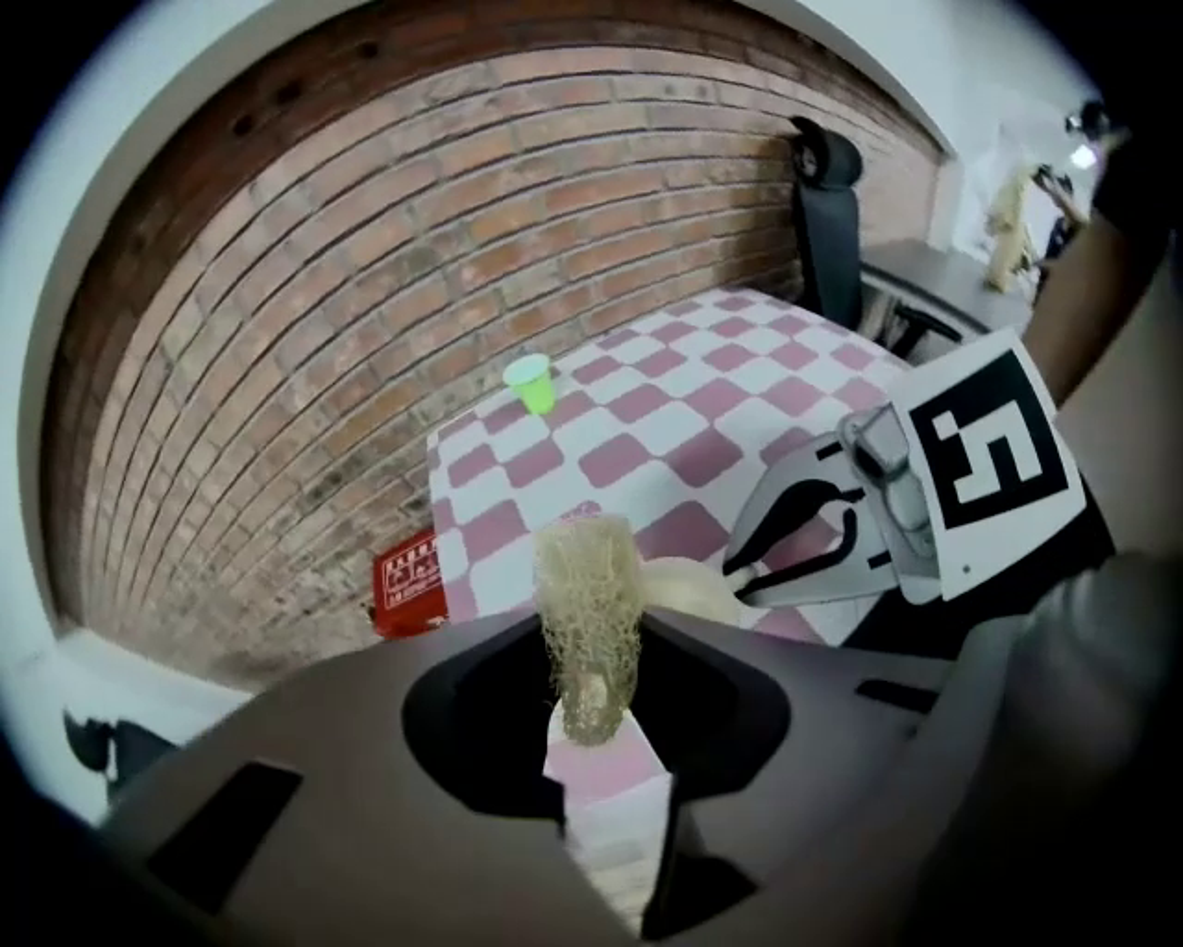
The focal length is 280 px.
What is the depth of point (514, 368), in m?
0.419
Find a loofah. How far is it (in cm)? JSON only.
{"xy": [588, 600], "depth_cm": 8.2}
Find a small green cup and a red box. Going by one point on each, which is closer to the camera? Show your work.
Small green cup: at (527, 376), depth ≈ 40.1 cm
Red box: at (409, 590), depth ≈ 57.4 cm
Compare the depths: 40.1 < 57.4
Closer: small green cup
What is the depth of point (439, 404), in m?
0.493
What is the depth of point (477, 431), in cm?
47.0
